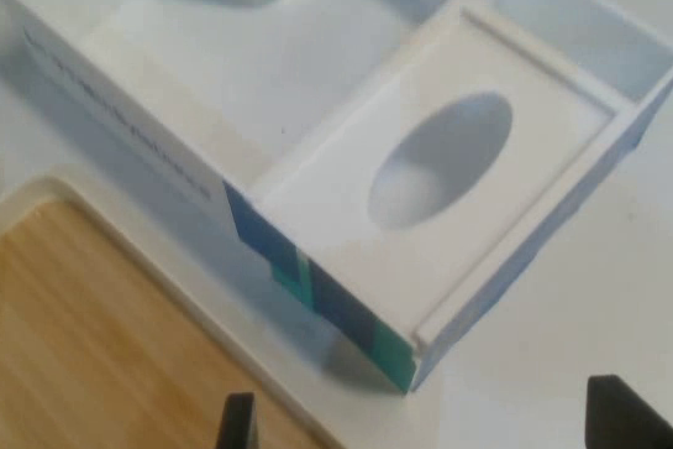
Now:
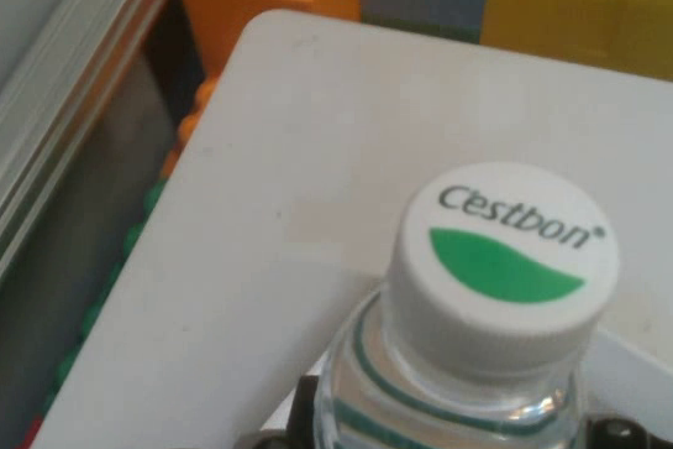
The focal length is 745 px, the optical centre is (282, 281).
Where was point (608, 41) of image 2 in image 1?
out of view
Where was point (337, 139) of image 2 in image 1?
out of view
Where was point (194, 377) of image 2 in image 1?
out of view
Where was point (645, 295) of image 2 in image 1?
out of view
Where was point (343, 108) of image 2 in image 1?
out of view
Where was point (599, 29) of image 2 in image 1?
out of view
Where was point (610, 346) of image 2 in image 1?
out of view
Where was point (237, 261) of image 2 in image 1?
out of view
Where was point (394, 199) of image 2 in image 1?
out of view
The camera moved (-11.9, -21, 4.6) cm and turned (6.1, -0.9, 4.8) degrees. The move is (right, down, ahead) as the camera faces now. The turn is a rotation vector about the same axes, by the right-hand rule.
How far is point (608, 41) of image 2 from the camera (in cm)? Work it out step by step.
In image 1: out of view, so can't triangulate
Depth ≈ 82.2 cm
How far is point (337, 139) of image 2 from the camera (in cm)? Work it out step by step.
In image 1: out of view, so can't triangulate
Depth ≈ 56.1 cm
